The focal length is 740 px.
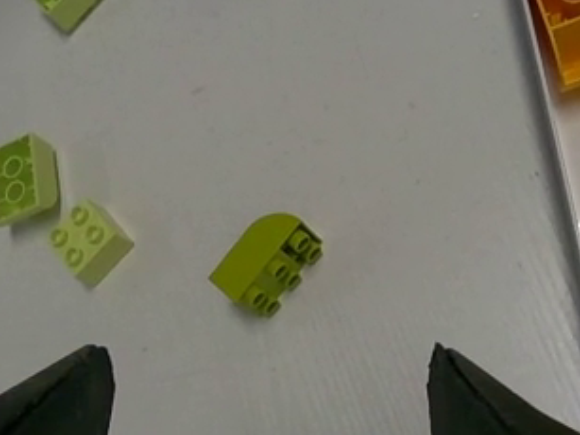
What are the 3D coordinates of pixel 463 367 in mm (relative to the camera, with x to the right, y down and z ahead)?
(31, 27, 130)

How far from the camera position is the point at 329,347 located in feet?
1.112

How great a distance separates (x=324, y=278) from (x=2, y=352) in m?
0.189

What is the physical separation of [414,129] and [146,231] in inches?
5.91

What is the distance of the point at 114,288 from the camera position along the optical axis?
1.290 ft

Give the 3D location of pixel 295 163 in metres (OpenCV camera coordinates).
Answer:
(0.003, -0.027, 0.379)

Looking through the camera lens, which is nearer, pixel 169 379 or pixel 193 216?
pixel 169 379

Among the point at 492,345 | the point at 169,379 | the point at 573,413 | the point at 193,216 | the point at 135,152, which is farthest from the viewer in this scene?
the point at 135,152

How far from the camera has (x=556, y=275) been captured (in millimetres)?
313

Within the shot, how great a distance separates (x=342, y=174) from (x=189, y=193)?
84mm

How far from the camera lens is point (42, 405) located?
0.109 meters

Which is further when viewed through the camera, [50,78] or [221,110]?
[50,78]

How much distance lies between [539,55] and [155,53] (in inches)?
8.79

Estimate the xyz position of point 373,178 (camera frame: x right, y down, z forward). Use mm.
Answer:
(40, -18, 360)

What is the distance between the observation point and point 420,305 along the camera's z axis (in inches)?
13.01

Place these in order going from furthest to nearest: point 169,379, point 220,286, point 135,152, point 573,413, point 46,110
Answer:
point 46,110, point 135,152, point 169,379, point 220,286, point 573,413

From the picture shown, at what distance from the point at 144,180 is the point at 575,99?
223mm

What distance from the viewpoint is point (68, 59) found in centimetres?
46.2

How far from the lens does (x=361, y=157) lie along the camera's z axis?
0.367 meters

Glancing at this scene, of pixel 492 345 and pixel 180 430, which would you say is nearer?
pixel 492 345

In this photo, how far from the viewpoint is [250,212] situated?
37.9cm

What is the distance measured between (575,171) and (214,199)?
17.7cm

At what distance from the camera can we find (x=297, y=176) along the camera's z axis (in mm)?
376
